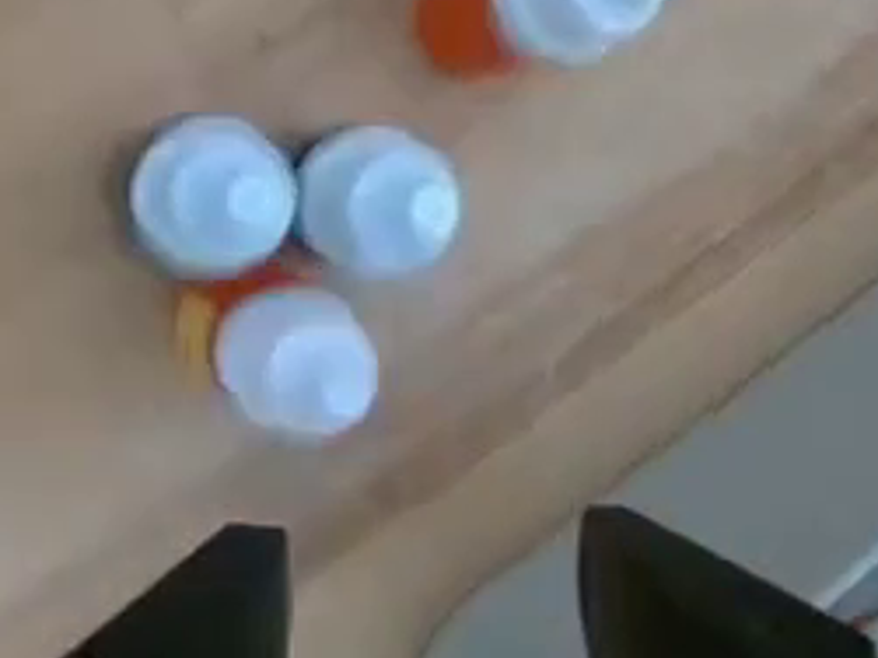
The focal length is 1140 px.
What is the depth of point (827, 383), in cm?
18.2
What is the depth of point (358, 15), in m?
0.166
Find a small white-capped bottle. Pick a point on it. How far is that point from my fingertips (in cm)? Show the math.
Where the fingertips would meet: pixel (439, 548), depth ≈ 10.9 cm
Small white-capped bottle: pixel (379, 190), depth ≈ 12.8 cm
Ahead = object depth - fingertip depth = 12.8 - 10.9 = 1.9 cm
Right of the fingertips ≈ -0.5 cm
Down from the fingertips ≈ -3.7 cm
Straight-line distance = √(ahead² + right² + down²) = √(1.9² + (-0.5)² + (-3.7)²) = 4.2 cm
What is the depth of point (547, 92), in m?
0.179
